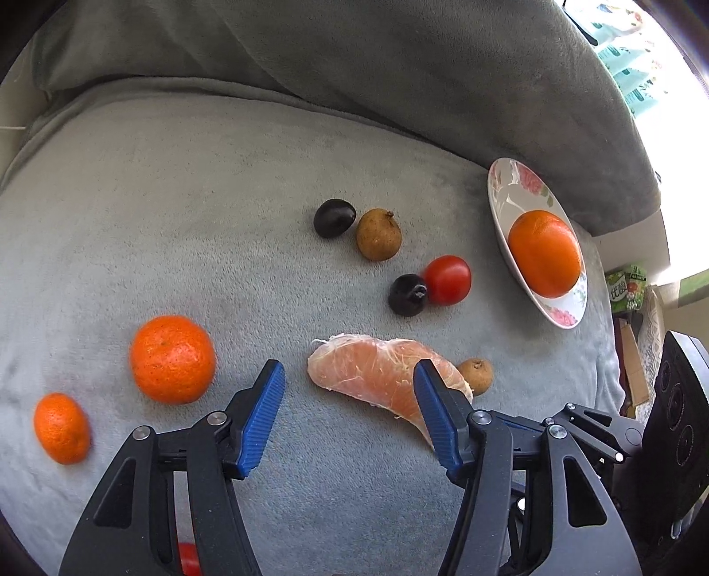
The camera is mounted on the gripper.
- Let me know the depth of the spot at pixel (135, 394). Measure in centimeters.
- 9.8 centimeters
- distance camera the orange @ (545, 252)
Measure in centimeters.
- 16.5 centimeters
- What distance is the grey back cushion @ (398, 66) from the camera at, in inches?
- 5.6 inches
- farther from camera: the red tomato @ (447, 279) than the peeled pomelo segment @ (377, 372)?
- yes
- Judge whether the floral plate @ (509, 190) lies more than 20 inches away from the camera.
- no
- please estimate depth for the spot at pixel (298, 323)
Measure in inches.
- 5.5 inches
